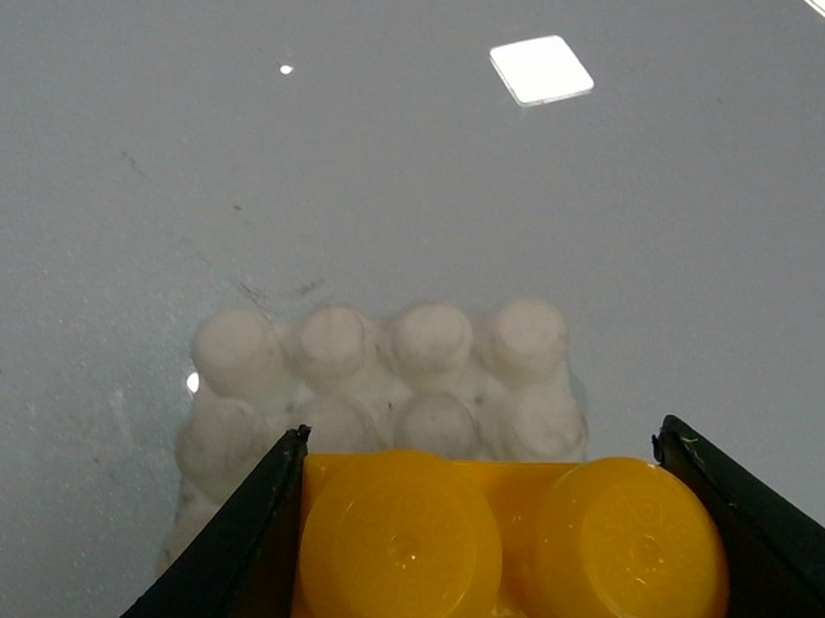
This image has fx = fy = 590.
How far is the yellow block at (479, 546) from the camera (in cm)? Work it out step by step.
True size ~ 5.6 cm
Edge pixels: (301, 546), (720, 546)
Size in the image = 720 - 301 = 419 px
Distance = focal length * true size / size in the image = 590 * 5.6 / 419 = 7.9 cm
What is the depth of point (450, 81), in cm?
29.9
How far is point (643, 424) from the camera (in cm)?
20.0
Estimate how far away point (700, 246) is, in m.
0.243
